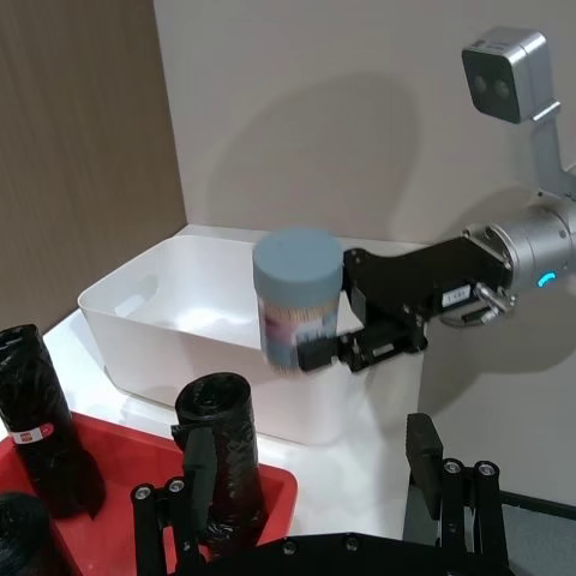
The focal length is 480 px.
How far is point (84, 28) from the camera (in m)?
0.64
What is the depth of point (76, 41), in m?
0.63
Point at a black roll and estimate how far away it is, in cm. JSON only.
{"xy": [13, 360], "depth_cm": 33.2}
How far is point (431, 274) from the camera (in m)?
0.30
